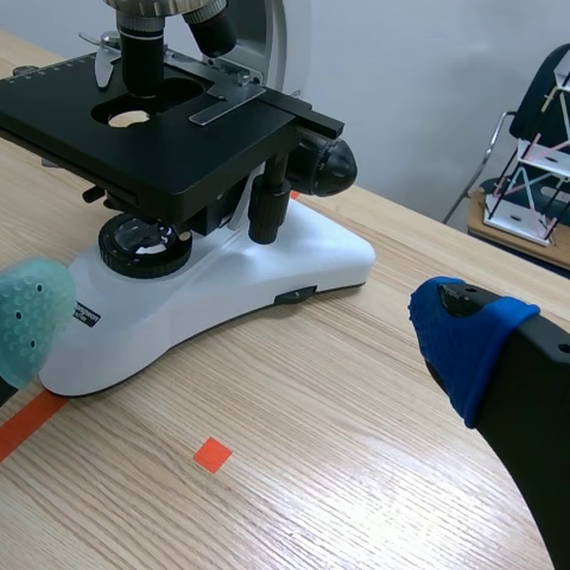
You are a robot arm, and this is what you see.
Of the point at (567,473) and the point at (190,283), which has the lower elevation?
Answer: the point at (190,283)
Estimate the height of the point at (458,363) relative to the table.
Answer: roughly 0.228 metres
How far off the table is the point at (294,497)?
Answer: roughly 0.000 metres
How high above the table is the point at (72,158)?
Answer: roughly 0.179 metres
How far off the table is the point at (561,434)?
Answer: roughly 0.243 metres
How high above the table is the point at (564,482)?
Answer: roughly 0.237 metres
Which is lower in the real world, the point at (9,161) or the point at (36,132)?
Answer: the point at (9,161)
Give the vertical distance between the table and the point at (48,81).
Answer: roughly 0.186 metres
